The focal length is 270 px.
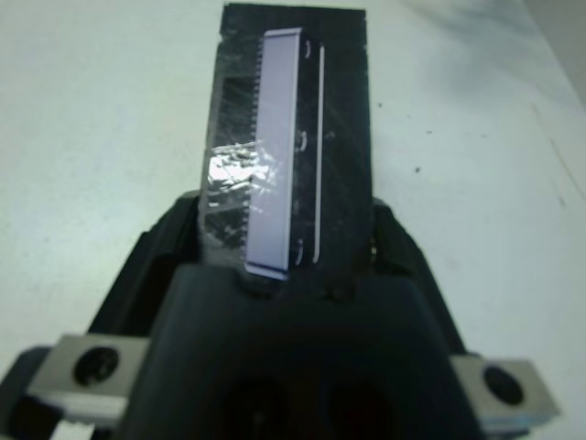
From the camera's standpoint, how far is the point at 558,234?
165mm

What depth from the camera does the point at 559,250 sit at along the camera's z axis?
16.1 centimetres

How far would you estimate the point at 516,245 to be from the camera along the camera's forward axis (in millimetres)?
160

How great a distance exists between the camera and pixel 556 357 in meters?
0.139

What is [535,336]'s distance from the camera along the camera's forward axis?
142mm

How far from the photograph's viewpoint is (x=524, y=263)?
156mm

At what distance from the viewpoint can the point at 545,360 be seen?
13.8cm

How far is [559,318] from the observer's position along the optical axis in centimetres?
14.6

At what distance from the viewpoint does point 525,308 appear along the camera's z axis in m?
0.147
